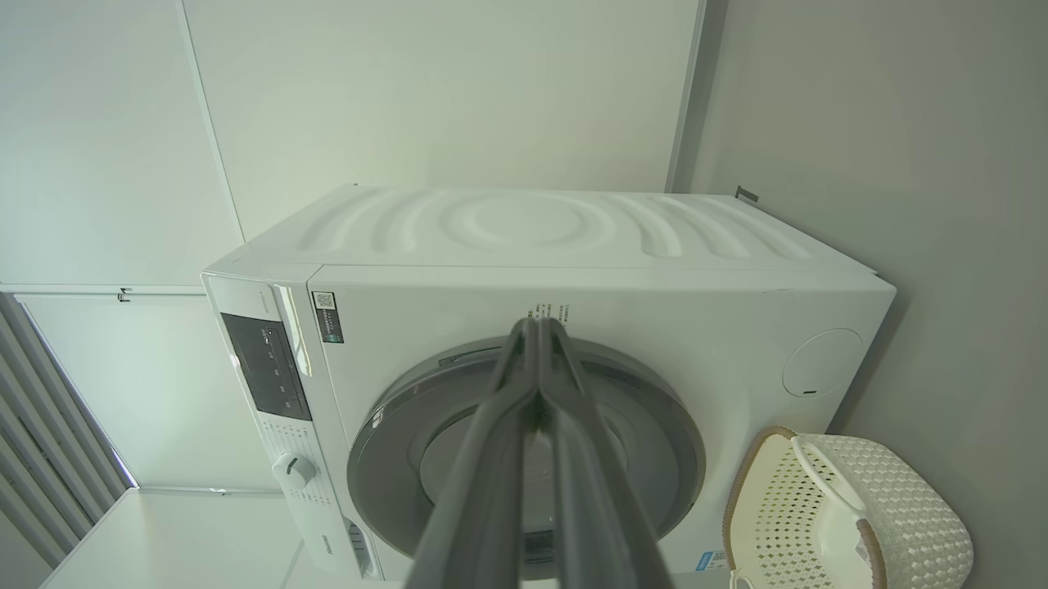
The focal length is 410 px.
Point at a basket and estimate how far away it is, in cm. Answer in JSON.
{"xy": [802, 512], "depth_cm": 56.2}
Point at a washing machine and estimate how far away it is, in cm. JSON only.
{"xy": [718, 313], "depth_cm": 43.0}
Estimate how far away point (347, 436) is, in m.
0.491
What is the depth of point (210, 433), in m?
1.451
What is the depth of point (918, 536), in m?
0.354
